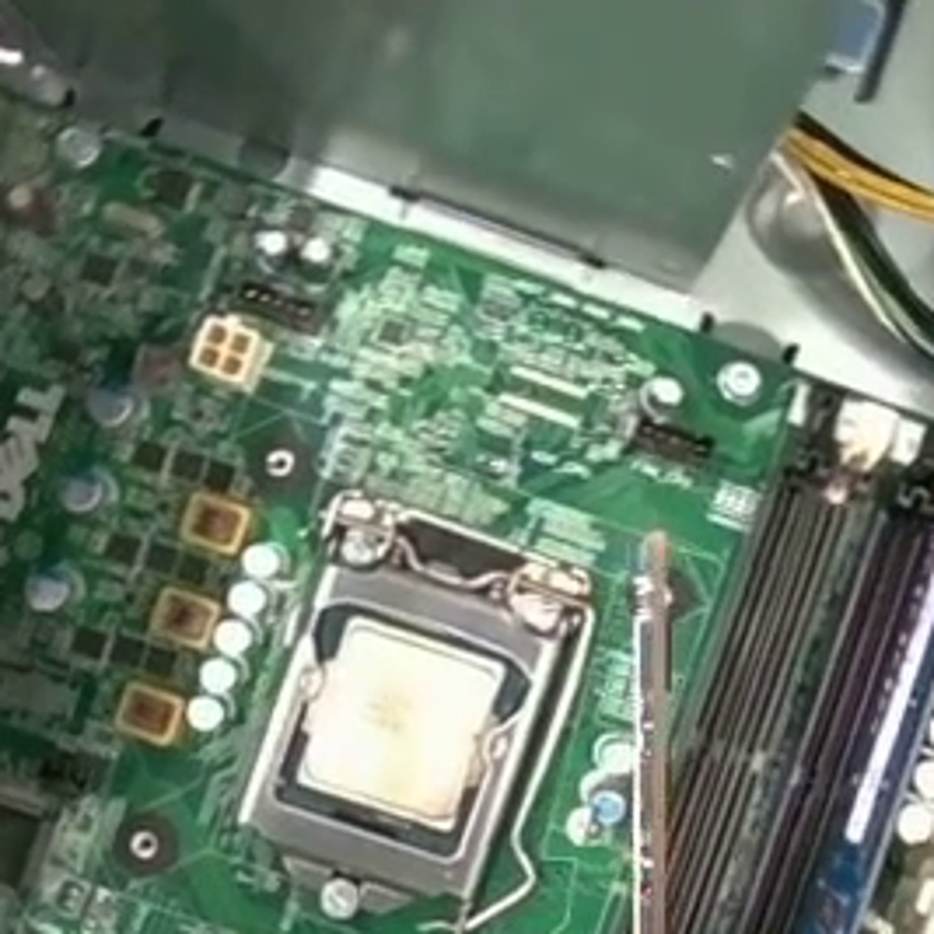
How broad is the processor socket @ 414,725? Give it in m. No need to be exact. 0.05 m or so.
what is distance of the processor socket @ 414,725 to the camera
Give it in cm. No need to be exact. Roughly 25 cm.
